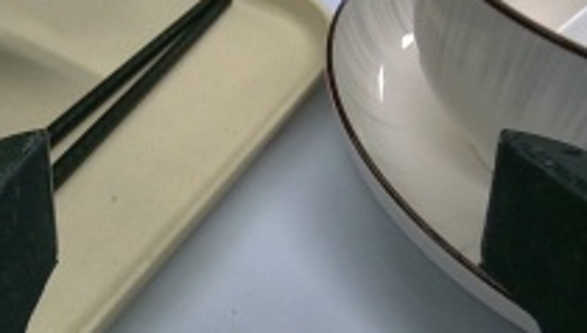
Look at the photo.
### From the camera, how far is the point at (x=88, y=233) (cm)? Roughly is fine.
16 centimeters

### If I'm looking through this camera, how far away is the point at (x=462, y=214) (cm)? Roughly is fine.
18 centimeters

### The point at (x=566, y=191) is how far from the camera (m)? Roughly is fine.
0.08 meters

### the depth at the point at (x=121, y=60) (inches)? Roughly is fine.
8 inches

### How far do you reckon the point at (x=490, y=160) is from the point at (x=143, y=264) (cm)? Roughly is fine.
9 centimeters

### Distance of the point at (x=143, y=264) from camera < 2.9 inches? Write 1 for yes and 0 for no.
0

